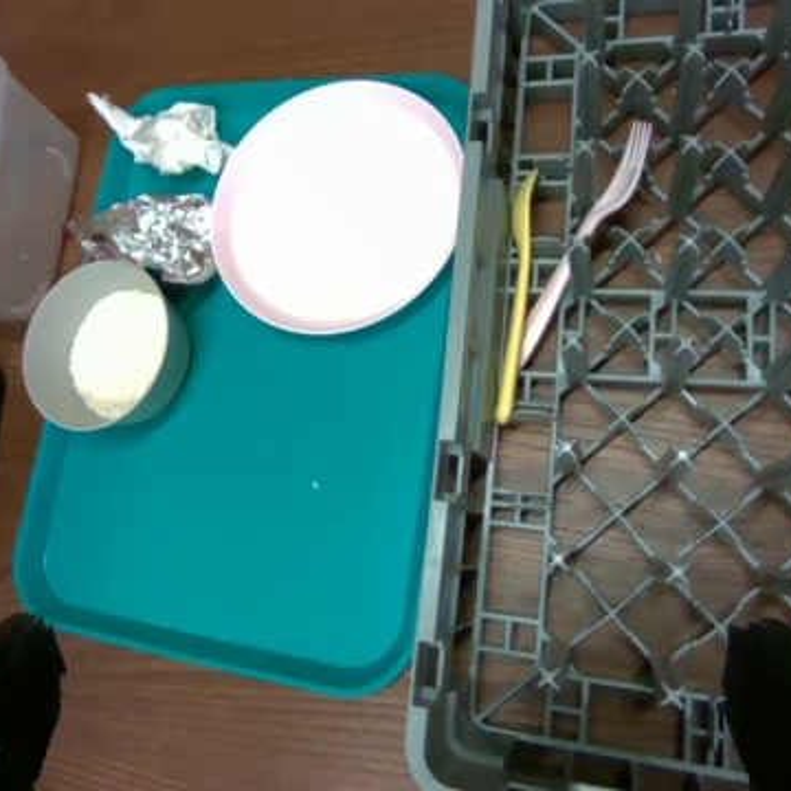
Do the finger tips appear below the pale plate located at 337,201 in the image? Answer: yep
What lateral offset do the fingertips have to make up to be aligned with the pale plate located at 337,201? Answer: left 0.041m
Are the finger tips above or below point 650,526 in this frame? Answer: below
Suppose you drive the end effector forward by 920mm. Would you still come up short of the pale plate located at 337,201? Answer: nope
